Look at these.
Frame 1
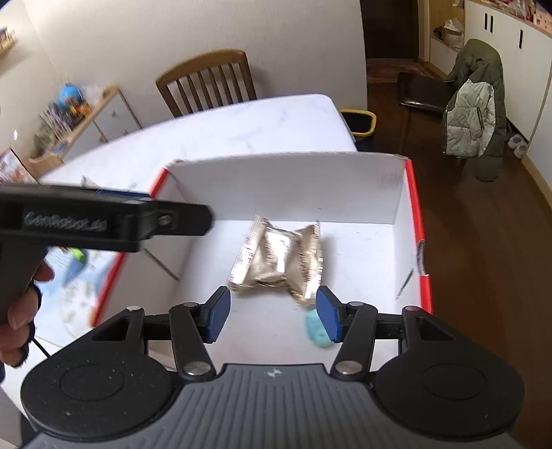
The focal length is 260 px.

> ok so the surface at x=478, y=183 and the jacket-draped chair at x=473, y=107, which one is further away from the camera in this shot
The surface at x=478, y=183
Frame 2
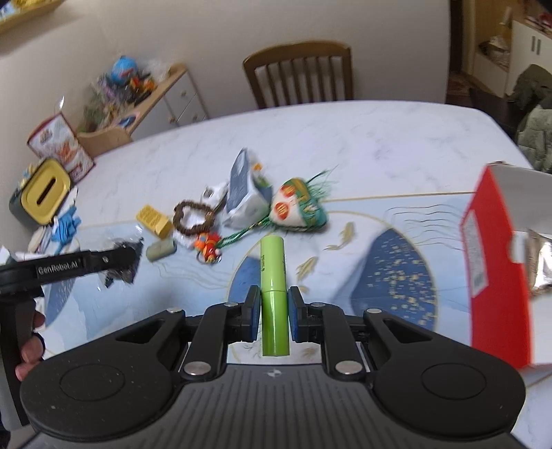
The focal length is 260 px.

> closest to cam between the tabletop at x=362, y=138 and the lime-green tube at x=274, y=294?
The lime-green tube
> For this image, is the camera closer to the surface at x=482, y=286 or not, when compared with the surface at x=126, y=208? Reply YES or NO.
YES
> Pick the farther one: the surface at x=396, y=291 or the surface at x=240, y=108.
The surface at x=240, y=108
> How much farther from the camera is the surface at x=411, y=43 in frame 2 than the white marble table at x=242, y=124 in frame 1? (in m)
0.310 m
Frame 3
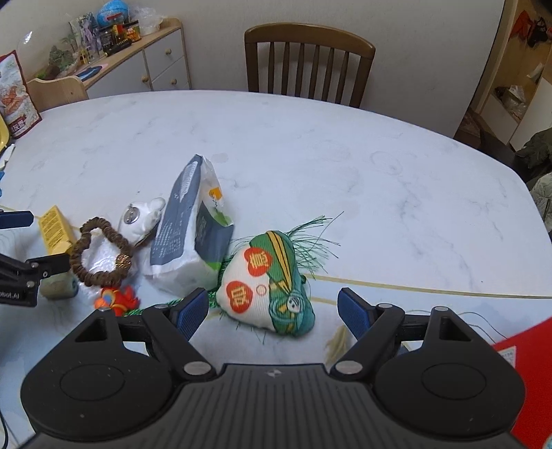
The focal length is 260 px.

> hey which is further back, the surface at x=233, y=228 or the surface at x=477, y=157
The surface at x=477, y=157
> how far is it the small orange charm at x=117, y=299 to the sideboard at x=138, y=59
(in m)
~0.779 m
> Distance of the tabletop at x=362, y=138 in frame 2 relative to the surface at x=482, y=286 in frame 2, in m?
~0.324 m
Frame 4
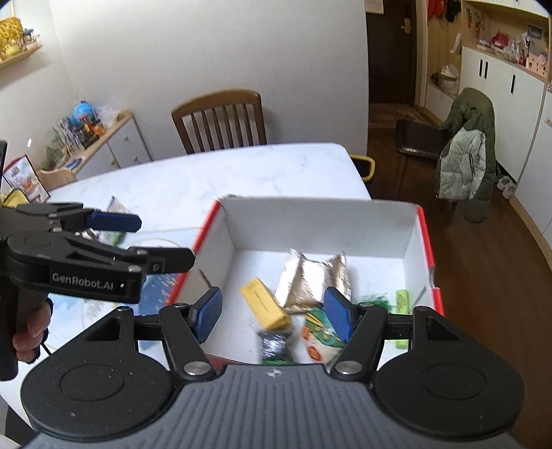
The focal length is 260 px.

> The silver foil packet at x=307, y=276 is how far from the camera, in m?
~0.336 m
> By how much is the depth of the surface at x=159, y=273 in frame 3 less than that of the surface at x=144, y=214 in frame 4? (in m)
0.365 m
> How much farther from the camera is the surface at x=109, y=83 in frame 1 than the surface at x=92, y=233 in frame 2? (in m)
0.570 m
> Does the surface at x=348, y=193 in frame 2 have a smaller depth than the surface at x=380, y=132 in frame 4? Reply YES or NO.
YES
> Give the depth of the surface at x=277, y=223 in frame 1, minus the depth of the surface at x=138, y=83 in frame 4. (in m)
-0.733 m
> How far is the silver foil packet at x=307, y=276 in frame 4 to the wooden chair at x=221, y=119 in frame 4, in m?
~1.094 m
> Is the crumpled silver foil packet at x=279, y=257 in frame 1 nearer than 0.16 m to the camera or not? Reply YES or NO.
NO
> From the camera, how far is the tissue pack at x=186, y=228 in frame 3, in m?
~0.169 m
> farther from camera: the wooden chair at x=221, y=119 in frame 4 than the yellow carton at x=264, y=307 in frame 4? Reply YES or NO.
YES
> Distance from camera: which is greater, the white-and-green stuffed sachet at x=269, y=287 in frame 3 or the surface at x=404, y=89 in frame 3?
The surface at x=404, y=89 in frame 3
